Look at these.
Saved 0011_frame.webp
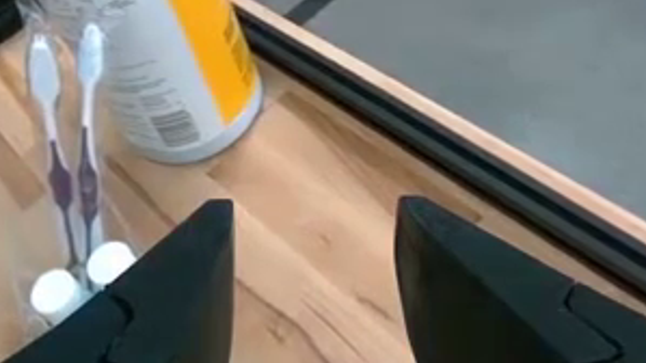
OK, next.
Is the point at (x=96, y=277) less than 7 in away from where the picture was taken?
Nope
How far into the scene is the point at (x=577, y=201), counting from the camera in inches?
About 15.6 in
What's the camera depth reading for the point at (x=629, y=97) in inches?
About 58.2 in
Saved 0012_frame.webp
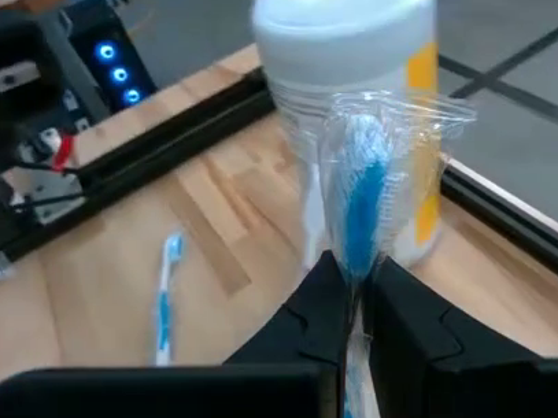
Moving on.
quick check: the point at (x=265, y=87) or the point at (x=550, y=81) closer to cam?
The point at (x=265, y=87)
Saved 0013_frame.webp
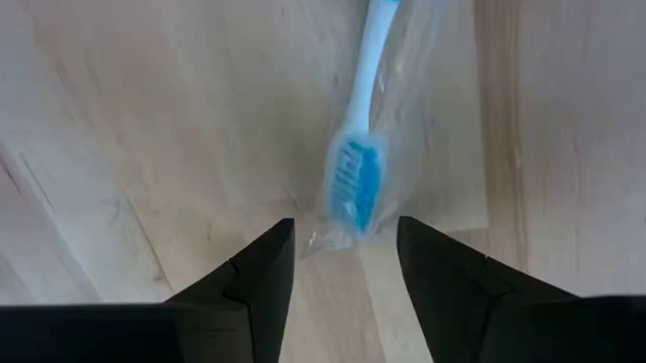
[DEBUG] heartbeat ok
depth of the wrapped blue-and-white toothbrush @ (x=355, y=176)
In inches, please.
About 4.1 in
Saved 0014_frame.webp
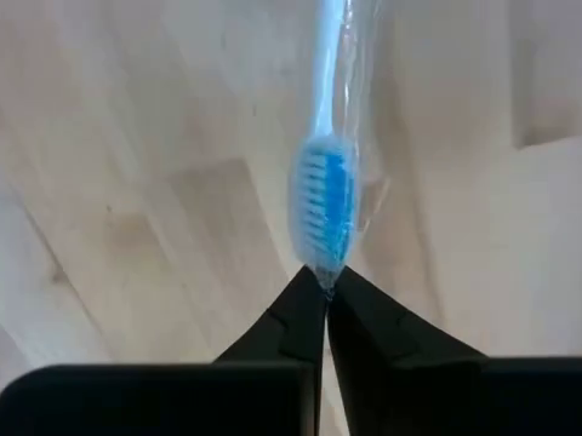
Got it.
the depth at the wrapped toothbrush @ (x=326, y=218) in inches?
About 3.7 in
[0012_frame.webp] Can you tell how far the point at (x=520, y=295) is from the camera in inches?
About 12.4 in
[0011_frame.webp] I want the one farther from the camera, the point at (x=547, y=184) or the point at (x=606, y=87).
The point at (x=606, y=87)
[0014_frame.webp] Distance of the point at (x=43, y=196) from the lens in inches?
About 5.8 in
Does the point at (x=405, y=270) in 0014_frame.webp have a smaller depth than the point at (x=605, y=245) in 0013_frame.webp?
Nope
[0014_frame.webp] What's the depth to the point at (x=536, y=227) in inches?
About 5.4 in
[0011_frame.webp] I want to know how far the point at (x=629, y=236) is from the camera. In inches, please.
About 14.8 in
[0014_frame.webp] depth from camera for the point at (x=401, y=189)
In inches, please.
About 5.3 in
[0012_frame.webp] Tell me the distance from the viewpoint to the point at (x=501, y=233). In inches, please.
About 13.8 in
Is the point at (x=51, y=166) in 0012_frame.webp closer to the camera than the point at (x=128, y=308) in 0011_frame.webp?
Nope
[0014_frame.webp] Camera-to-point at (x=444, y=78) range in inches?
About 4.7 in
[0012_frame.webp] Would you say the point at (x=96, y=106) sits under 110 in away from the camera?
Yep
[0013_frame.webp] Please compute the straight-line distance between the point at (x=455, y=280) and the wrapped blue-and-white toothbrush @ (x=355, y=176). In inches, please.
About 1.7 in
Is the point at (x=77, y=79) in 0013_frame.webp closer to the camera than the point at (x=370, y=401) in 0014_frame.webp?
Nope
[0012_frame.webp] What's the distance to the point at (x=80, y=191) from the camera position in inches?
About 20.2 in
